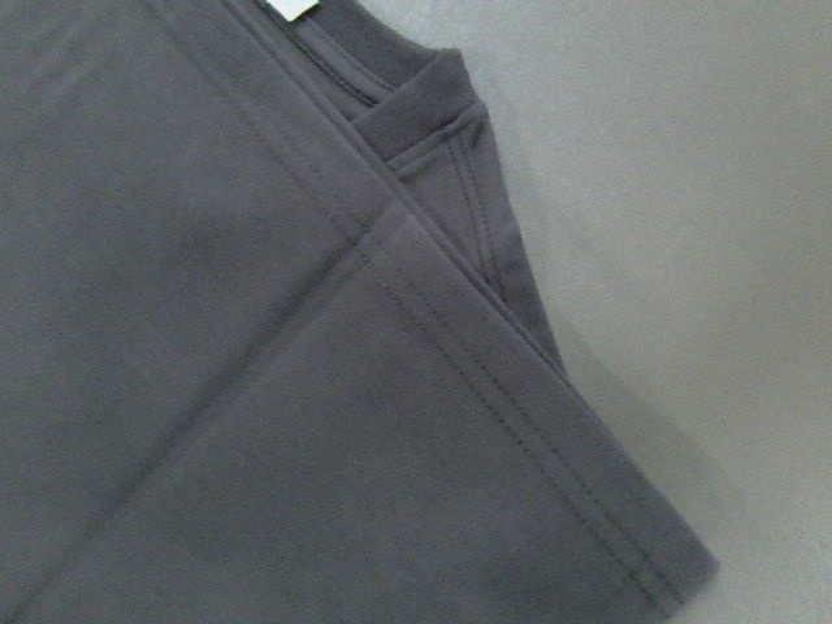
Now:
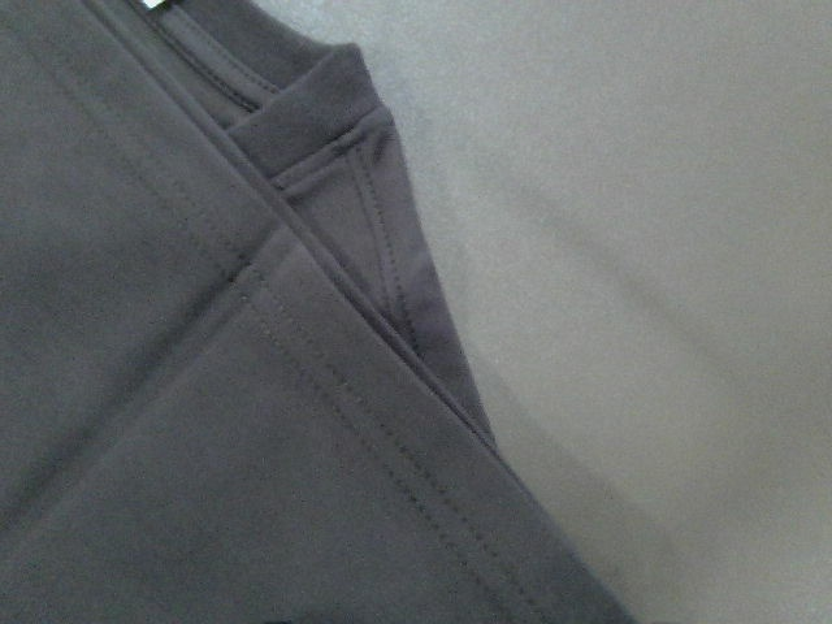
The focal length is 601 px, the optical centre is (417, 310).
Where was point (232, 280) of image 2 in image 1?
[355, 244]
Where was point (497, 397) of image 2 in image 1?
[572, 341]
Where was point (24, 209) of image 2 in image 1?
[189, 187]
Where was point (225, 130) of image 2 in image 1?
[350, 122]
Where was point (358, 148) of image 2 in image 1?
[458, 136]
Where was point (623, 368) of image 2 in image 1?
[679, 319]
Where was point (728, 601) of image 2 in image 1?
[765, 512]
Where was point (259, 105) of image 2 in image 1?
[376, 101]
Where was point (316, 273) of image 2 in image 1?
[423, 238]
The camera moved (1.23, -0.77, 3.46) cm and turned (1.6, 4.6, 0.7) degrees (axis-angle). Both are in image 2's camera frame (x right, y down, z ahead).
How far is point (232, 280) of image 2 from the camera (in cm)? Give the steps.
Match in image 1: (355, 244)
Lens distortion: small
Corrected for the turn = (355, 244) rotated by (-1.6, -4.6, -0.7) degrees = (305, 261)
Parallax in x = 305 - 232 = 73 px
Pixels from centre = 305 - 417 = -112 px
Depth = (focal length * move right - pixels from centre * move ahead) / parallax = (601 * 1.23 - (-112) * 3.46) / 73 = (739.23 - (-387.52)) / 73 = 1126.75 / 73 = 15.4 cm
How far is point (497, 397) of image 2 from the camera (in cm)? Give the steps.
Match in image 1: (572, 341)
Lens distortion: small
Corrected for the turn = (572, 341) rotated by (-1.6, -4.6, -0.7) degrees = (522, 356)
Parallax in y = 356 - 397 = -41 px
Pixels from centre = 356 - 310 = 46 px
Depth = (focal length * move down - pixels from centre * move ahead) / parallax = (601 * (-0.77) - 46 * 3.46) / (-41) = (-462.77 - 159.16) / (-41) = -621.93 / (-41) = 15.2 cm
